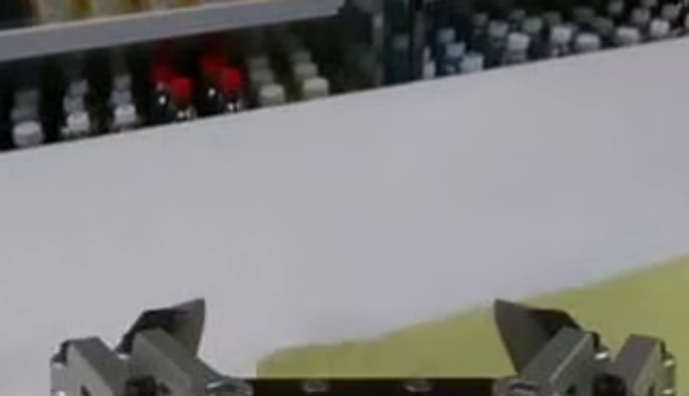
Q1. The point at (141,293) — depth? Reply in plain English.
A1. Seen from the camera, the point at (141,293) lies at a depth of 35.3 centimeters.

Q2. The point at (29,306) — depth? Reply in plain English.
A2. Seen from the camera, the point at (29,306) lies at a depth of 34.7 centimeters.

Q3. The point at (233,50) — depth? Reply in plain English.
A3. Seen from the camera, the point at (233,50) lies at a depth of 117.8 centimeters.

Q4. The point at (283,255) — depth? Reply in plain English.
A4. Seen from the camera, the point at (283,255) lies at a depth of 37.8 centimeters.

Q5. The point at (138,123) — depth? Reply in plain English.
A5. Seen from the camera, the point at (138,123) lies at a depth of 102.3 centimeters.

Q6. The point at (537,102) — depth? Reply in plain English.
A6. Seen from the camera, the point at (537,102) lies at a depth of 52.1 centimeters.

